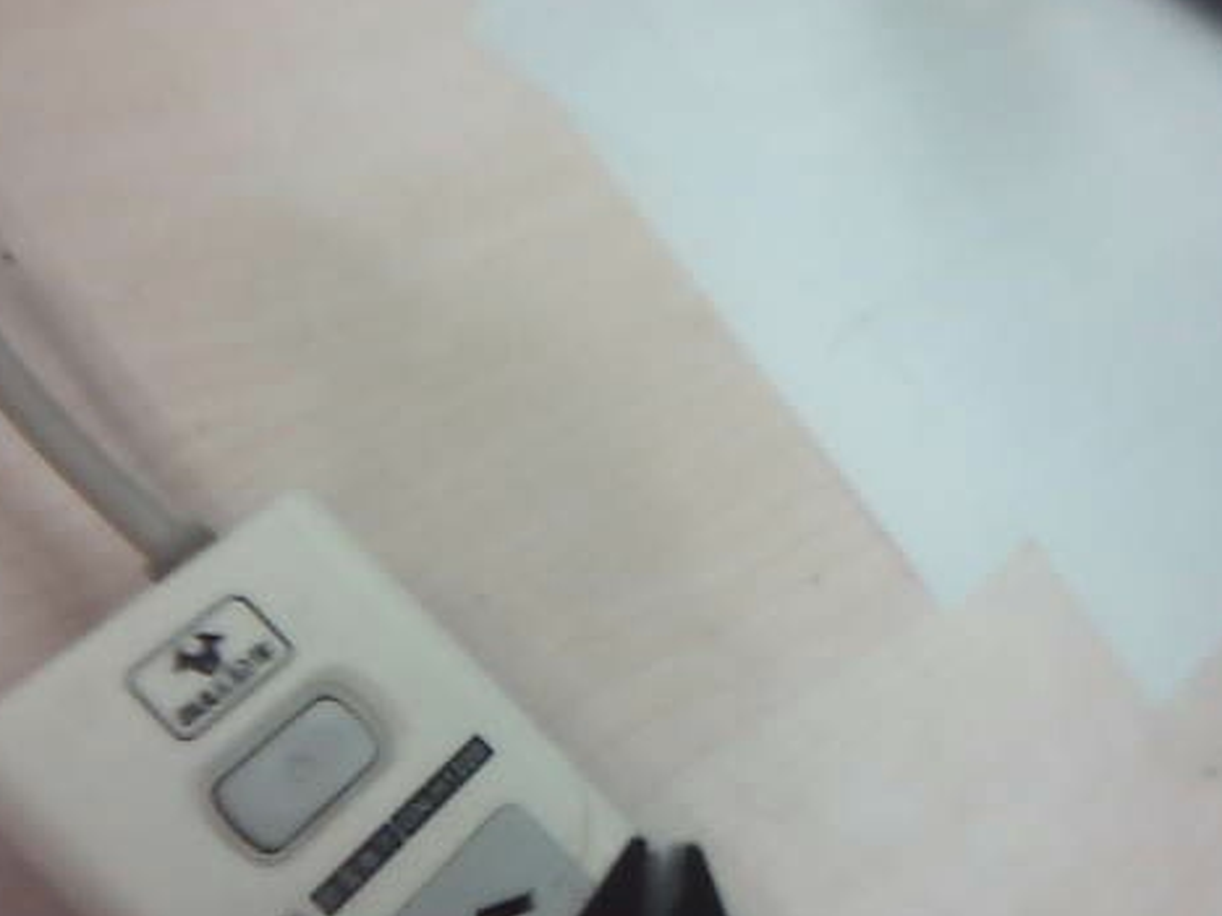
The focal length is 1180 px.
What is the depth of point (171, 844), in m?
0.15
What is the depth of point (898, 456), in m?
0.27
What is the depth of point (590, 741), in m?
0.21
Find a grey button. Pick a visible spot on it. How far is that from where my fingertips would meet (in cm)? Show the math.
Where the fingertips would meet: pixel (662, 864), depth ≈ 9.5 cm
Grey button: pixel (270, 796), depth ≈ 15.6 cm
Ahead = object depth − fingertip depth = 15.6 − 9.5 = 6.1 cm
Right of the fingertips ≈ -5.7 cm
Down from the fingertips ≈ 1.6 cm
Straight-line distance = √(ahead² + right² + down²) = √(6.1² + (-5.7)² + 1.6²) = 8.5 cm
